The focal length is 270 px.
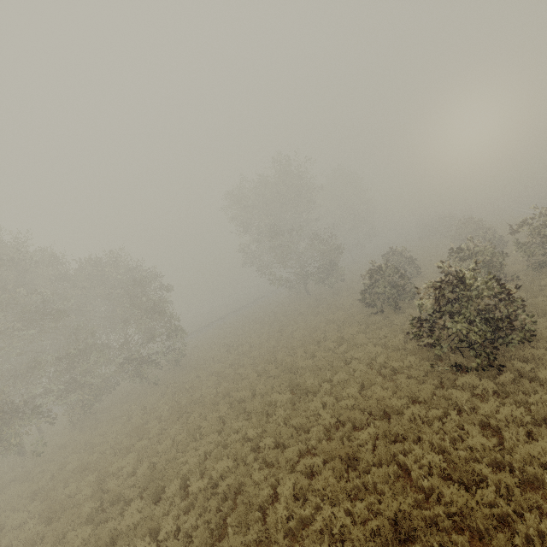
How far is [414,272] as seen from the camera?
25.9 m

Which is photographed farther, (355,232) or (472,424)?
(355,232)

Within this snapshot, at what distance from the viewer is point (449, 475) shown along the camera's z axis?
6.56m

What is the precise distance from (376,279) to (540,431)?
1364 centimetres

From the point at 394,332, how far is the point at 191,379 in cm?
1394

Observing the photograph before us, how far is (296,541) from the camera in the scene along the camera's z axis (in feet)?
21.1

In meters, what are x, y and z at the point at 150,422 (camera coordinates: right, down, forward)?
(-6.75, 8.21, 15.05)

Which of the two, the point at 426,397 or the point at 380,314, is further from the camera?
the point at 380,314

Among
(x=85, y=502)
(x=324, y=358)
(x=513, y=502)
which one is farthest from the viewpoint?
(x=324, y=358)

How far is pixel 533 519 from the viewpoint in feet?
16.2

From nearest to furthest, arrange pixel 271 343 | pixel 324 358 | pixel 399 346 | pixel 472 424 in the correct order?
pixel 472 424
pixel 399 346
pixel 324 358
pixel 271 343

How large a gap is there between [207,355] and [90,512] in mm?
17248

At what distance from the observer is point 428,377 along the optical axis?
9.94 metres

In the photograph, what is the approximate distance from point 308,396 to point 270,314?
2298cm

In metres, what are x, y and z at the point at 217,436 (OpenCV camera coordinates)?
(-2.46, 7.17, 12.04)

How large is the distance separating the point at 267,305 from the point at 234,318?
5.41m

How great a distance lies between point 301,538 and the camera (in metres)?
6.44

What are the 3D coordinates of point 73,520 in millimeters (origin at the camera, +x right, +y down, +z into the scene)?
(-7340, 9061, 10016)

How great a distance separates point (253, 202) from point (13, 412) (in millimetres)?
26962

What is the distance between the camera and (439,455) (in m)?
6.56

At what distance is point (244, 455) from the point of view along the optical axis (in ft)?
31.6
